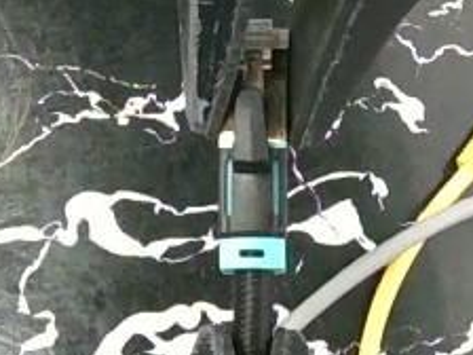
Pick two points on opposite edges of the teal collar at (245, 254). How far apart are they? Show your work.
True size ≈ 1.1 cm
Edge pixels: (218, 254), (286, 254)
Size in the image = 286 − 218 = 68 px
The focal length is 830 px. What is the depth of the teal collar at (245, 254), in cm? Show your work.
Distance from the camera = focal length × true size / size in the image = 830 × 1.1 / 68 = 13.4 cm
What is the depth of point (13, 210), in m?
0.25
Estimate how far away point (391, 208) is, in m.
0.27
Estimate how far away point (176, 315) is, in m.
0.25
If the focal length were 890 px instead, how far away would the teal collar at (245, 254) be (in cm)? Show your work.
Distance from the camera = focal length × true size / size in the image = 890 × 1.1 / 68 = 14.4 cm
